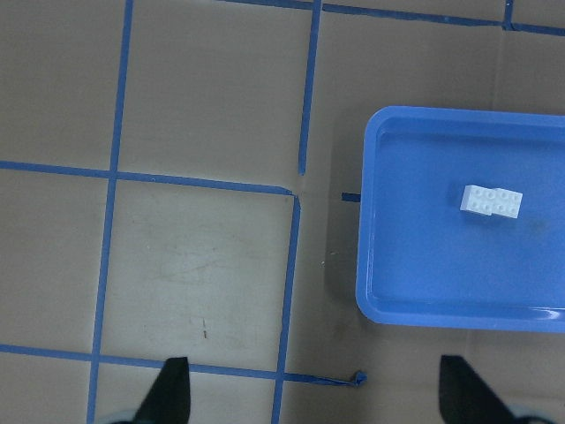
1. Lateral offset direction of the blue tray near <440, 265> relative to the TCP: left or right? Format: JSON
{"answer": "right"}
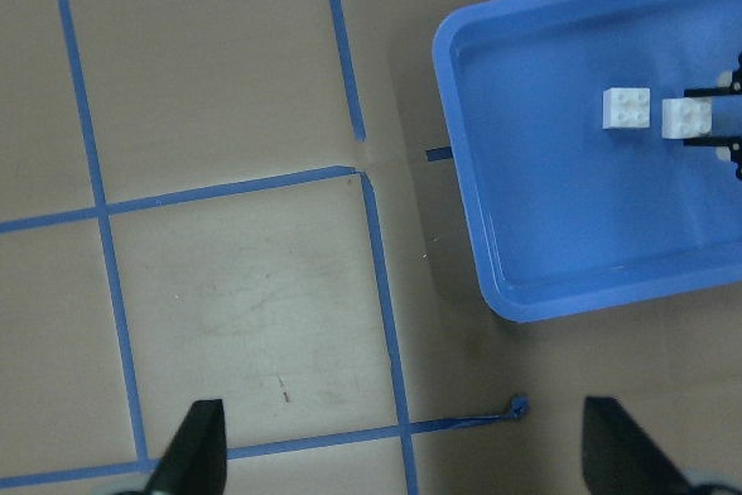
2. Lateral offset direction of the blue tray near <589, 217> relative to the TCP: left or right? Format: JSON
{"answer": "right"}
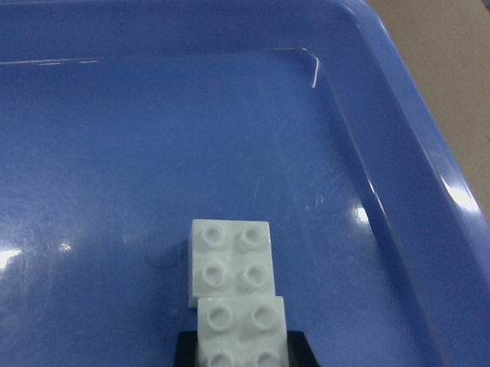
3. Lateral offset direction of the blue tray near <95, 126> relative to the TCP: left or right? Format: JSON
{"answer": "left"}
